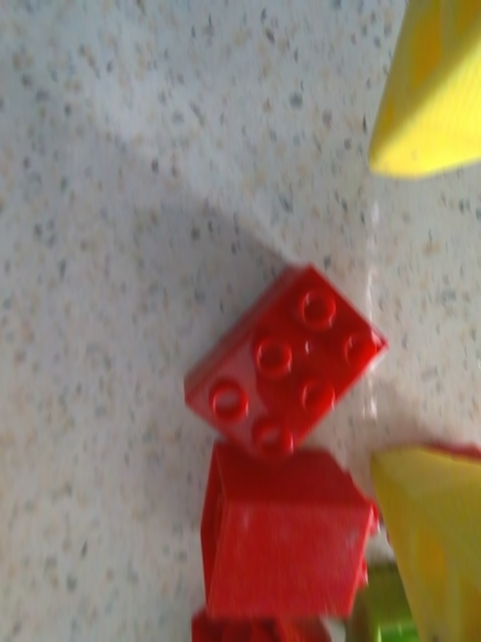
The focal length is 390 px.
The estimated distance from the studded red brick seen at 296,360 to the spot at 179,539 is 73 millimeters.
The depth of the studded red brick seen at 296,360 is 101 millimeters.
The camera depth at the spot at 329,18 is 109 millimeters.
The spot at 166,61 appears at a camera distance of 104 millimeters.
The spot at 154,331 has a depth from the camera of 114 millimeters.
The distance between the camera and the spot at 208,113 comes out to 108 millimeters.
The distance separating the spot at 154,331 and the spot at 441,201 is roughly 97 millimeters.
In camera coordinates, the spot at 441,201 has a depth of 122 millimeters.
